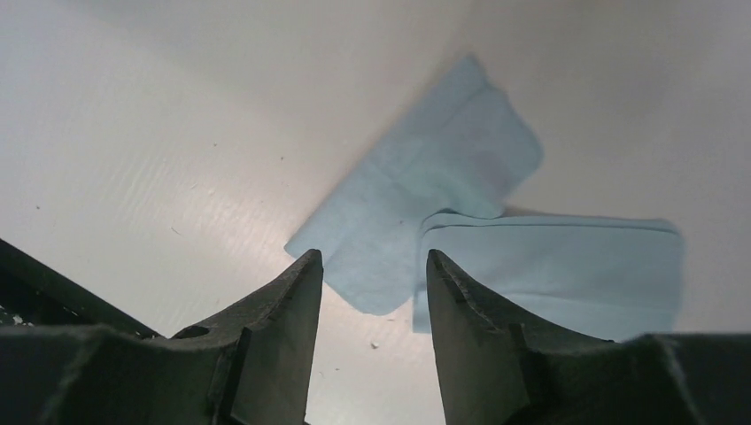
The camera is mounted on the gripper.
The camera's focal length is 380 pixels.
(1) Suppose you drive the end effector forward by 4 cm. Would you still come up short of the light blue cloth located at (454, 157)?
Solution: Yep.
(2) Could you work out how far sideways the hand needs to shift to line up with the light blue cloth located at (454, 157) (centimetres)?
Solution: Right 4.0 cm.
